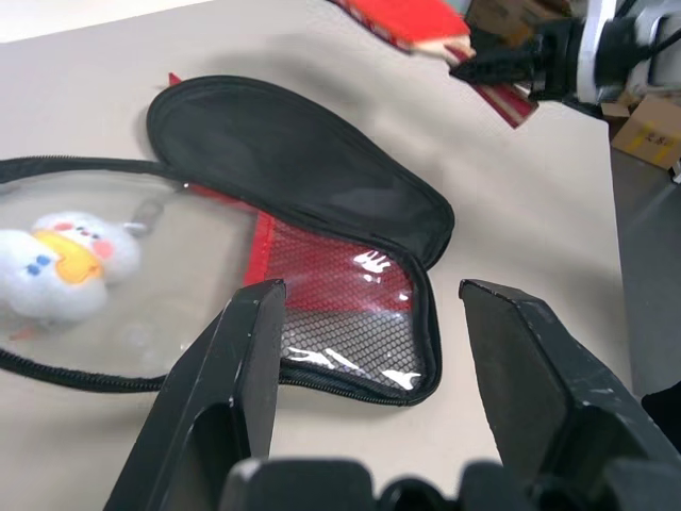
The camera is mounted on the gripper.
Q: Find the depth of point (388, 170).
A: 37.1 cm
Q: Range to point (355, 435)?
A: 21.4 cm
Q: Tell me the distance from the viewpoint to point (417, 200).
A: 35.1 cm
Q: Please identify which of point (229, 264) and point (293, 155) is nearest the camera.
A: point (229, 264)
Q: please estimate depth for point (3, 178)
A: 25.2 cm
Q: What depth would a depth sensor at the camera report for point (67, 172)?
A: 28.2 cm
